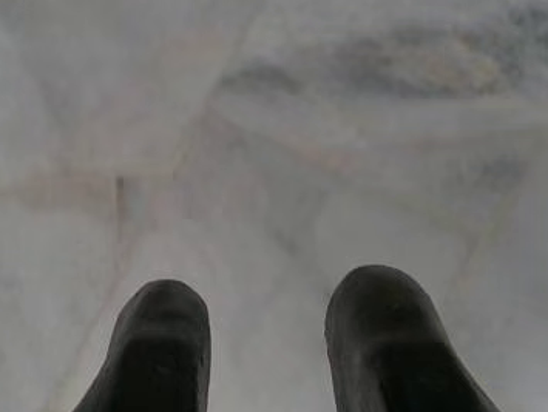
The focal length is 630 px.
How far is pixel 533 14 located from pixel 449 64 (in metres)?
0.090

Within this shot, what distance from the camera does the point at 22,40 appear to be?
2.432 feet

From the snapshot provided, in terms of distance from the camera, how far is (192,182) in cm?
67.2

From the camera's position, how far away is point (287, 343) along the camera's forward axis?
640 millimetres

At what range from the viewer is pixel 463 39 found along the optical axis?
65.7 cm

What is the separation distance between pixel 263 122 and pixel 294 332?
221mm

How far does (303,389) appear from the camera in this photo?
632 mm

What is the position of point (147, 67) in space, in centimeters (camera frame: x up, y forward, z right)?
(15.1, 69.8, -13.9)

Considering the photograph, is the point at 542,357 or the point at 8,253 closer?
the point at 542,357

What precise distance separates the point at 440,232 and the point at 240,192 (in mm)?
206

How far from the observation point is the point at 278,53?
679mm

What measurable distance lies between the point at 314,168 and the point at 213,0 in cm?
21.5

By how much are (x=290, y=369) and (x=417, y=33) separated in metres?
0.364

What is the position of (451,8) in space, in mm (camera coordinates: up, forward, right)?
(195, 663, 176)

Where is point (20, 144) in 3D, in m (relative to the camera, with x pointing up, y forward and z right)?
(0.071, 0.714, -0.291)

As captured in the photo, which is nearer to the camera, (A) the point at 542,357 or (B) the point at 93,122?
(A) the point at 542,357

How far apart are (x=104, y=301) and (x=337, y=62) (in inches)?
13.92

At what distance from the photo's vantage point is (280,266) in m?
0.650

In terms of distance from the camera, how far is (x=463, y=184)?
2.093 ft

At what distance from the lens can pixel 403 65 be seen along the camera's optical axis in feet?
2.169
